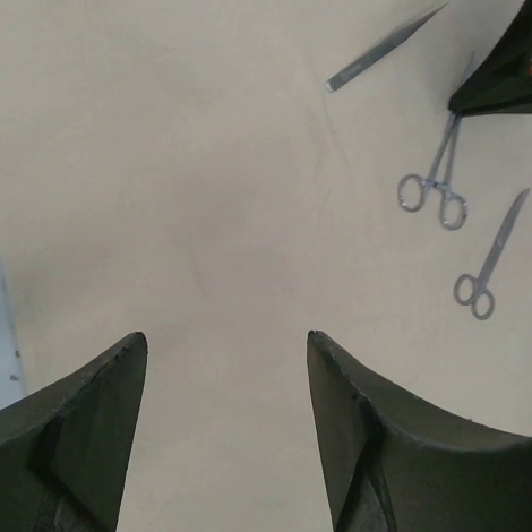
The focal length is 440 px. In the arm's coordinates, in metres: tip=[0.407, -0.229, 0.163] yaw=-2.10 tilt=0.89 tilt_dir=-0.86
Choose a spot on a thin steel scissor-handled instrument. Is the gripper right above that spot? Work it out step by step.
Thin steel scissor-handled instrument: pixel (479, 291)
Where the gripper would land: (151, 298)
Offset right in the image ≈ 0.303 m
Offset up in the image ≈ -0.005 m
Image right, in the arm's axes = (cos(yaw), sin(yaw)) = (cos(-2.10), sin(-2.10)) = (-0.505, -0.863)
Image up, in the arm's axes = (-sin(yaw), cos(yaw)) = (0.863, -0.505)
Move = offset right × image right + offset up × image up = 0.303 × (-0.505, -0.863) + (-0.005) × (0.863, -0.505) = (-0.157, -0.259) m
Target = tip + move = (0.407, -0.229) + (-0.157, -0.259) = (0.250, -0.488) m
Length of the move = √((-0.157)² + (-0.259)²) = 0.303 m
Lined up (within 0.02 m)? 0.303 ≥ 0.02, so no
